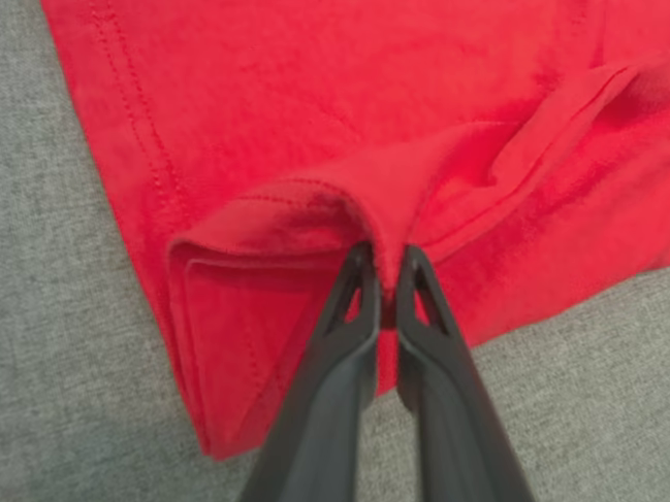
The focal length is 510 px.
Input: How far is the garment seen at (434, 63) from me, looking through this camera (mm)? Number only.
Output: 162
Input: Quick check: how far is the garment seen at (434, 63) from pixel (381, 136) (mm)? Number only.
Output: 36
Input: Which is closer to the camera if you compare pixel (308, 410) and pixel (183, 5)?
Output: pixel (308, 410)
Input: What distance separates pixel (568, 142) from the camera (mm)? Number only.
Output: 161
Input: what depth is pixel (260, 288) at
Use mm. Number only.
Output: 135
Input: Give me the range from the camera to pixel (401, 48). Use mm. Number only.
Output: 158
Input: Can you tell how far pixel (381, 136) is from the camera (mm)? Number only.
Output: 148
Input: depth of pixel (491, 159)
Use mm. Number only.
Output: 157
